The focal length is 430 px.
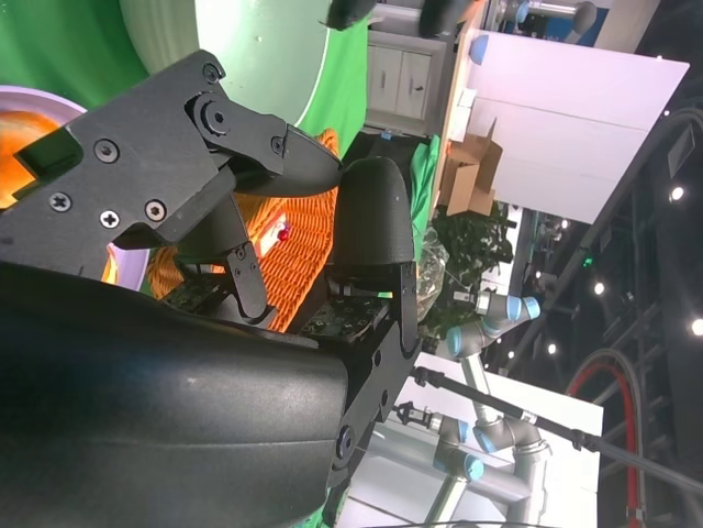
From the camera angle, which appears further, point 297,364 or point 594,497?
point 594,497

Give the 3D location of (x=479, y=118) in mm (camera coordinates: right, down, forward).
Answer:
(747, -885, 2606)

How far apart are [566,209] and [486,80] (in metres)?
1.11

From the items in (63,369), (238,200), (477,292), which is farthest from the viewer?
(477,292)

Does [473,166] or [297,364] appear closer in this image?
[297,364]

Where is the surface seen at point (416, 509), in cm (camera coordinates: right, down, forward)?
(25.5, 105.8, 181.9)

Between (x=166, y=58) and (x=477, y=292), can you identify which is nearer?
(x=166, y=58)

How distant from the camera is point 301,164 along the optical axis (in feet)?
0.48

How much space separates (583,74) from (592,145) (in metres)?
0.47

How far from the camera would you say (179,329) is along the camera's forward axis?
0.255ft

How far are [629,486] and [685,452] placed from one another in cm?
74.0

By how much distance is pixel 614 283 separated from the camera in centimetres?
566.3

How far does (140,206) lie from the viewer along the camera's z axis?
98mm

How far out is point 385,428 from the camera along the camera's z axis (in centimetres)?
173.5

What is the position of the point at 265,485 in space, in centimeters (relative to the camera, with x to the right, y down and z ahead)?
(-1.9, 4.5, 8.6)

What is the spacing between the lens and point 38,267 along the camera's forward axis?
80 mm

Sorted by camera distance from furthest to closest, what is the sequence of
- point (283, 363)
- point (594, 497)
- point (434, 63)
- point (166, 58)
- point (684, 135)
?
point (684, 135) → point (434, 63) → point (594, 497) → point (166, 58) → point (283, 363)

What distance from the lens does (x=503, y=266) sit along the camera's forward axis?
17.706 ft

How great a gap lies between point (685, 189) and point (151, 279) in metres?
5.50

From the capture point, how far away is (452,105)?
2.16 m

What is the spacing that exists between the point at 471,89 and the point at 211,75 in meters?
2.51

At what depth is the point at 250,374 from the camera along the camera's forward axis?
0.270 feet

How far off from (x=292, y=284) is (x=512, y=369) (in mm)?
5984
